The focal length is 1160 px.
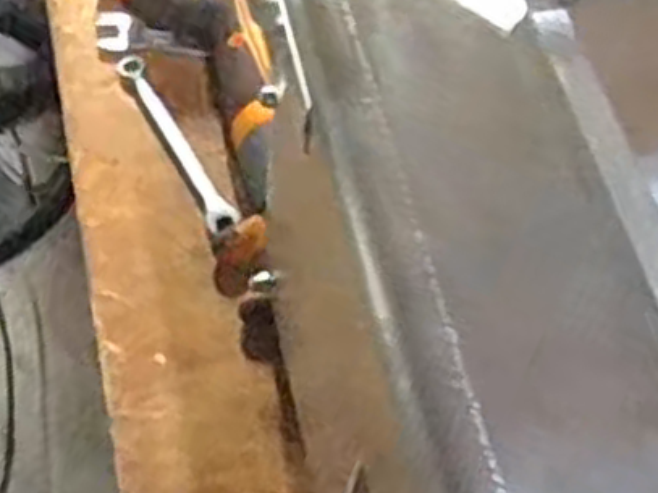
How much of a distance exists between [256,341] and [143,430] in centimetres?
7.5

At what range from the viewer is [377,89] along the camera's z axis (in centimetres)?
34.4

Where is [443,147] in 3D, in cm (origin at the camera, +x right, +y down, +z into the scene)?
(3.2, -2.9, 33.4)

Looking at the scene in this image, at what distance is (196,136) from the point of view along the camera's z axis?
688 millimetres

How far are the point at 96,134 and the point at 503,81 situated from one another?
1.281ft

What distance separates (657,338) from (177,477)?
13.42 inches

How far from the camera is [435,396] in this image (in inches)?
12.07

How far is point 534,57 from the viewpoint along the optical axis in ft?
1.165

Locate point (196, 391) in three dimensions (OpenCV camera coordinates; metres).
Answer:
(-0.070, 0.075, 0.612)

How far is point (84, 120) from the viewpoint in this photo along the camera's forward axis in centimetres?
69.4

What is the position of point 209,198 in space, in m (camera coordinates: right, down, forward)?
(-0.070, -0.029, 0.672)

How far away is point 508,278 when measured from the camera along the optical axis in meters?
0.315

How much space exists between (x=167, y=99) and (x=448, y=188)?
0.395 meters

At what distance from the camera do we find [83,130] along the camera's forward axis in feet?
2.257

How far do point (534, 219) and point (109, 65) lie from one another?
44.1 centimetres

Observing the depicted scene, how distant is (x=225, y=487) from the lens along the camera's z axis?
0.598 meters

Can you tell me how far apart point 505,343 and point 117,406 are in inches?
13.38

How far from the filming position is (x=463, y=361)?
30.4 centimetres
